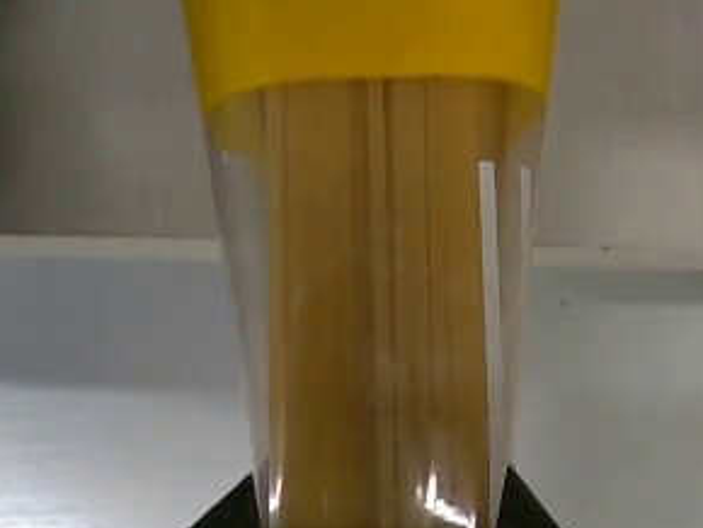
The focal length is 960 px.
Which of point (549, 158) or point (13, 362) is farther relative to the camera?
point (13, 362)

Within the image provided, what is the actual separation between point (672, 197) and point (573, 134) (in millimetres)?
27

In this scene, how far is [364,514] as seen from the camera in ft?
0.362

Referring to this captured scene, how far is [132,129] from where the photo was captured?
0.215 metres

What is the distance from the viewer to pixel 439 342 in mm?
115

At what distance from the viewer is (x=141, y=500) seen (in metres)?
0.260

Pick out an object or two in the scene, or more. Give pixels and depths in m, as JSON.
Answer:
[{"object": "long narrow yellow-orange spaghetti bag", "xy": [376, 267], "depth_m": 0.115}, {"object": "small white two-level shelf", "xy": [672, 100], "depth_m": 0.222}]

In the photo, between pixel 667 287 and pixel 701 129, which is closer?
pixel 701 129

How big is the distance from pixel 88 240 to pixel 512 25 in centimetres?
11.8

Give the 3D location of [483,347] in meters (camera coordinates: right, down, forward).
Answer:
(0.017, 0.011, 0.118)

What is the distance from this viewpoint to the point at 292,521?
11.4 centimetres

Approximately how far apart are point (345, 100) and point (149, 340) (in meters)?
0.169

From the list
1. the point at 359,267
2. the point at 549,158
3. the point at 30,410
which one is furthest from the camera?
the point at 30,410

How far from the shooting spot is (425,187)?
0.384 ft

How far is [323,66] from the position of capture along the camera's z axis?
120 millimetres

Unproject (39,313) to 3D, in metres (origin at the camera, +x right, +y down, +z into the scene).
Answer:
(-0.087, 0.015, 0.274)

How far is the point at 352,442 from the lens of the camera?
0.371ft
